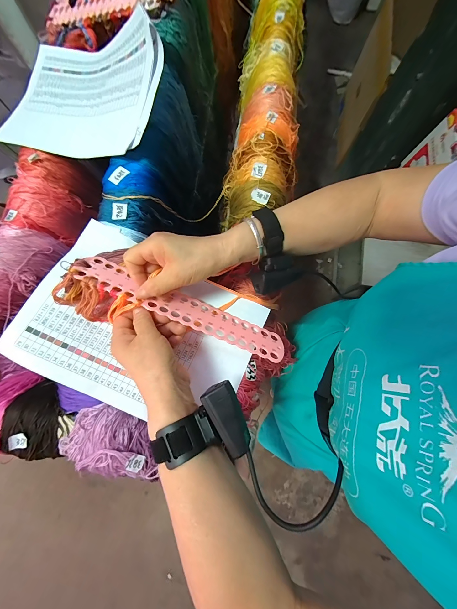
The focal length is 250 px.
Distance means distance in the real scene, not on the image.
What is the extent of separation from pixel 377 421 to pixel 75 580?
1.91 metres

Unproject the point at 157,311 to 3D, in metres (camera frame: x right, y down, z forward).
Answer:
(-0.090, 0.009, 0.314)

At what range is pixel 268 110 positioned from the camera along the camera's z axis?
47.2 centimetres

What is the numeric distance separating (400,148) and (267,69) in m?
0.66

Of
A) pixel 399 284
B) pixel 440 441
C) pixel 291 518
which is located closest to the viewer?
pixel 440 441

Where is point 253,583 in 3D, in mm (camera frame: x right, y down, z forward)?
(19, 218, 194)

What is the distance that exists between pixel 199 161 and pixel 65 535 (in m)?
1.95

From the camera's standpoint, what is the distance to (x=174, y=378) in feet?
0.86

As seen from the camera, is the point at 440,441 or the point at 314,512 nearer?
the point at 440,441

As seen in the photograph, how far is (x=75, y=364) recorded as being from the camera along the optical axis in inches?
12.44

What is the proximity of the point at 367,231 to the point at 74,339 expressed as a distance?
0.42 metres

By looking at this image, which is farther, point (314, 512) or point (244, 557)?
point (314, 512)

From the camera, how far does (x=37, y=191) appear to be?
16.74 inches

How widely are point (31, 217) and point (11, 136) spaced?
0.16 meters

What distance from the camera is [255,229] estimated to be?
12.02 inches

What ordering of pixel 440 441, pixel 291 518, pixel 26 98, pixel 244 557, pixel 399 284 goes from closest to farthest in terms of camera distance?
pixel 440 441, pixel 244 557, pixel 399 284, pixel 26 98, pixel 291 518

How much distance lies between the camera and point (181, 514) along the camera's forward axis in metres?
0.21

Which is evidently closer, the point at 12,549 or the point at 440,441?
the point at 440,441

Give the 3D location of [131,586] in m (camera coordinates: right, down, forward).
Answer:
(-0.525, 1.524, 1.339)

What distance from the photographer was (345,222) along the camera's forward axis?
314 mm

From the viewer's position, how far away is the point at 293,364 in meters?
0.44

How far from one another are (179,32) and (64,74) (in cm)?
23.0

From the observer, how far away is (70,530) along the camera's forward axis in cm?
136.8
